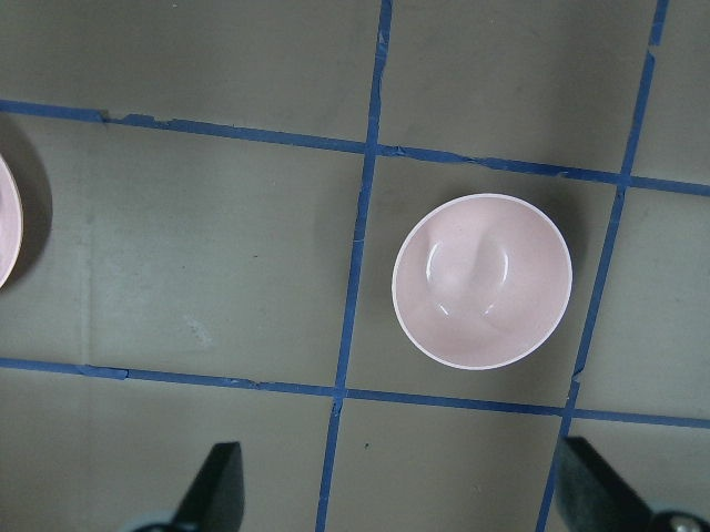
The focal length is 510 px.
Seen from the hand camera, aiming at the pink plate at (482,277) calls for a shift up.
Counting only the direction the gripper points, the pink plate at (482,277) is ahead of the jaw tips by 32.9 centimeters.
To be in line with the pink plate at (482,277), the fingertips should slide 10.5 centimeters to the right.
